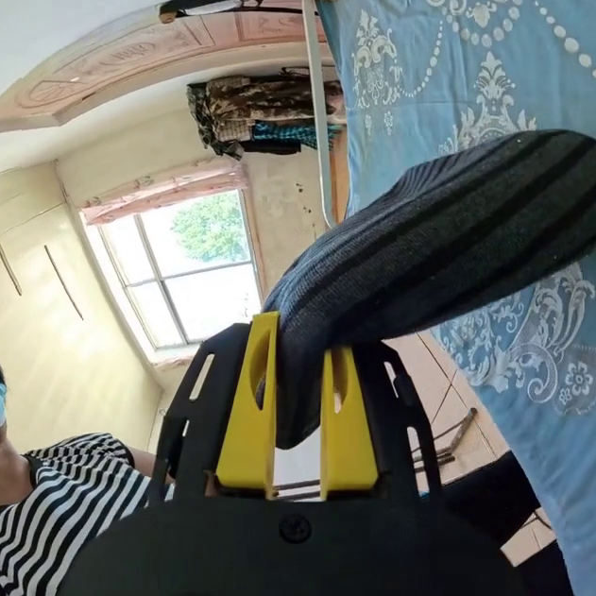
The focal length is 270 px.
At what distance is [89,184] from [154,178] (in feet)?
2.676

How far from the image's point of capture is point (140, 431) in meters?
2.874

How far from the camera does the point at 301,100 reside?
145.4 cm

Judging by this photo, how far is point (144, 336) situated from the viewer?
3420 millimetres

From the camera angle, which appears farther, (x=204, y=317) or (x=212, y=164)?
(x=204, y=317)

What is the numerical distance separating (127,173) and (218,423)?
3.045 meters

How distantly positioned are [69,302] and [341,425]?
322.1 cm

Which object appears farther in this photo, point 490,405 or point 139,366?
point 139,366

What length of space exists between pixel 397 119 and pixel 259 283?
2.772 meters

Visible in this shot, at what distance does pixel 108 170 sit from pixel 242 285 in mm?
2048

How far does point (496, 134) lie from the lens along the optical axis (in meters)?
0.226

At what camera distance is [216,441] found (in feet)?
0.205

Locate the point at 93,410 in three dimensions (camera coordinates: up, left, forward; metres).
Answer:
(-1.153, 2.207, 2.171)

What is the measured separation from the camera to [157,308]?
332.4cm

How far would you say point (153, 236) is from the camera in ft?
9.145

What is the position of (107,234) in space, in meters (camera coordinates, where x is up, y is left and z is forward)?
(0.811, 2.293, 2.683)

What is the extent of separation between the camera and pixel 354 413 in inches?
2.82

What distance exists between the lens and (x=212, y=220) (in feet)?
9.046

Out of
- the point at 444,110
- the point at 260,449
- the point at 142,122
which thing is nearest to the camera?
the point at 260,449

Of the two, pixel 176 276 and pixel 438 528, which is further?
pixel 176 276

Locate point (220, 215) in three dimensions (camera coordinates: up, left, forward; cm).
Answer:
(89.4, 83.1, 273.0)

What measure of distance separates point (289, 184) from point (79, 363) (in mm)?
2839

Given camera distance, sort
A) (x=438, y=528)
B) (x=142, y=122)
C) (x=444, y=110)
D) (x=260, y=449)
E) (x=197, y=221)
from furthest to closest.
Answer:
(x=197, y=221)
(x=142, y=122)
(x=444, y=110)
(x=260, y=449)
(x=438, y=528)
